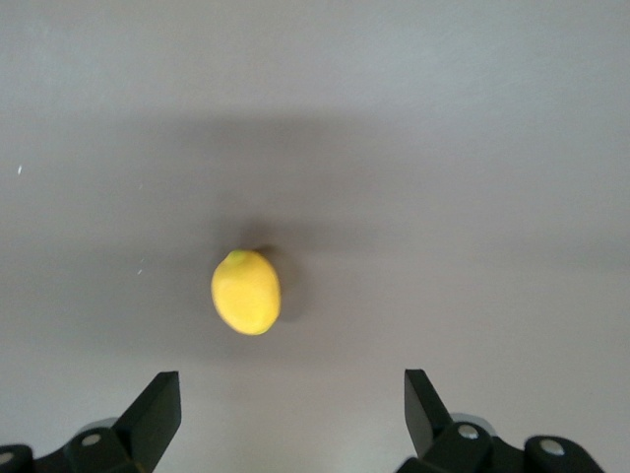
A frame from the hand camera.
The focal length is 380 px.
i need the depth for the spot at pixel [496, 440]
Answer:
Maybe 4.1 inches.
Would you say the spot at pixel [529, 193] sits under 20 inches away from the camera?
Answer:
yep
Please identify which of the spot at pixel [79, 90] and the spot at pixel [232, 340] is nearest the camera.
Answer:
The spot at pixel [79, 90] is nearer the lens.
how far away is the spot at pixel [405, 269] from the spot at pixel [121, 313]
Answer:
~13.2 inches
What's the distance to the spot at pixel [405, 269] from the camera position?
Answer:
Looks like 15.6 inches.
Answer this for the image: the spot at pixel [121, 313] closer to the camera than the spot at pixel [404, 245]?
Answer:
nope
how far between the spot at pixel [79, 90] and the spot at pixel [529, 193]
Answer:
Close to 17.4 inches.
